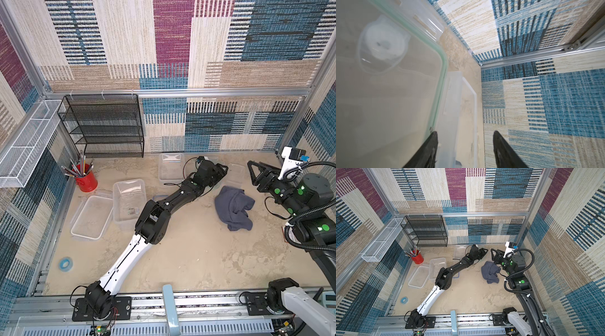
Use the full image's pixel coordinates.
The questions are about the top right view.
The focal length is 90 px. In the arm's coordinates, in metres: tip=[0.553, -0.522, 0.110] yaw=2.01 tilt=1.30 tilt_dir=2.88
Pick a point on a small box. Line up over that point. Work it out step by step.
Small box: at (467, 116)
Going straight down, the gripper lands at: (414, 131)
Error right in the image ≈ 0.173 m
Error up in the image ≈ 0.022 m
Image right, in the arm's axes = (cos(yaw), sin(yaw)) = (cos(2.01), sin(2.01)) = (-0.425, 0.905)
Image up, in the arm's axes = (-sin(yaw), cos(yaw)) = (-0.905, -0.425)
Move = error right * image right + error up * image up = 0.173 * (-0.425, 0.905) + 0.022 * (-0.905, -0.425) = (-0.093, 0.147) m
Goal = tip + move = (0.553, -0.522) + (-0.093, 0.147) = (0.460, -0.375) m
Distance to move = sqrt((-0.093)^2 + 0.147^2) = 0.174 m
Lined up to begin with (within 0.02 m)? 0.174 >= 0.02, so no
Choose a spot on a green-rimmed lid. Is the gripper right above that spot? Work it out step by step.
Green-rimmed lid: at (387, 87)
Going straight down, the gripper lands at: (414, 131)
Error right in the image ≈ -0.044 m
Error up in the image ≈ 0.043 m
Image right, in the arm's axes = (cos(yaw), sin(yaw)) = (cos(2.01), sin(2.01)) = (-0.425, 0.905)
Image up, in the arm's axes = (-sin(yaw), cos(yaw)) = (-0.905, -0.425)
Move = error right * image right + error up * image up = -0.044 * (-0.425, 0.905) + 0.043 * (-0.905, -0.425) = (-0.020, -0.058) m
Goal = tip + move = (0.553, -0.522) + (-0.020, -0.058) = (0.533, -0.580) m
Distance to move = sqrt((-0.020)^2 + (-0.058)^2) = 0.061 m
Lined up (within 0.02 m)? 0.061 >= 0.02, so no
